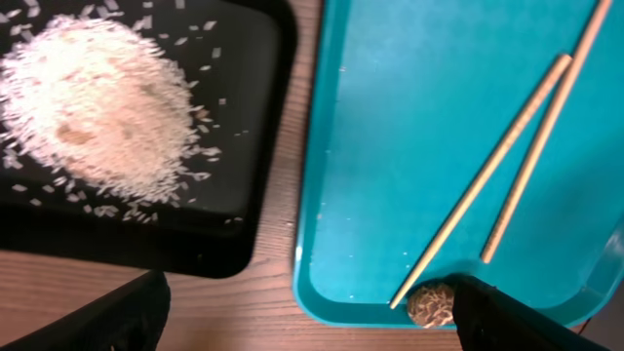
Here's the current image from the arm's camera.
Current distance from fingertips to the wooden stick seen at (558,68), in millimeters? Answer in a sentence.
=> Measured from the fingertips, the wooden stick seen at (558,68) is 241 mm away.
Compute the x-y correction (end-effector frame, no approach) needed to point the gripper at the teal tray seen at (434,64). In millimeters, please. Answer in a sentence.
=> The horizontal and vertical correction to target the teal tray seen at (434,64) is 84 mm to the right and 45 mm up.
What's the distance from my viewpoint to the teal tray seen at (434,64), in millimeters? Answer in a sentence.
=> From the viewpoint of this photo, the teal tray seen at (434,64) is 218 mm away.
